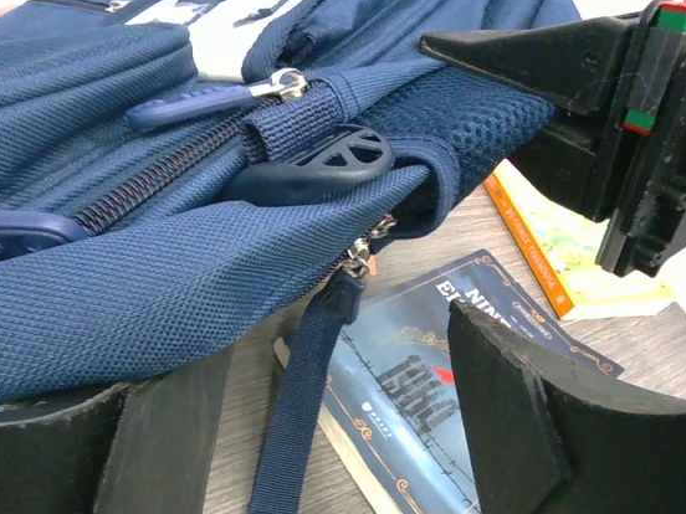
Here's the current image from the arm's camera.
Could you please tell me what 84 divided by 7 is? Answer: 84 divided by 7 is 12.
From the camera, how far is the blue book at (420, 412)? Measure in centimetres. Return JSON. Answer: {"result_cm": 29.3}
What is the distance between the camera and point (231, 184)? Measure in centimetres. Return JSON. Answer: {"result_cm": 11.8}
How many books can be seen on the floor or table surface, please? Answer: Two books can be seen on the surface.
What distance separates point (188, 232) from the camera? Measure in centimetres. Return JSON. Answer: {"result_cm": 9.2}
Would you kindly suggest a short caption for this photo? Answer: Robot gripper handling a zippered bag
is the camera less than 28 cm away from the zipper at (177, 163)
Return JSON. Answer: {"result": true}
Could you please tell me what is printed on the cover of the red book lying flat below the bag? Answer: That book is blue; it shows a ship.
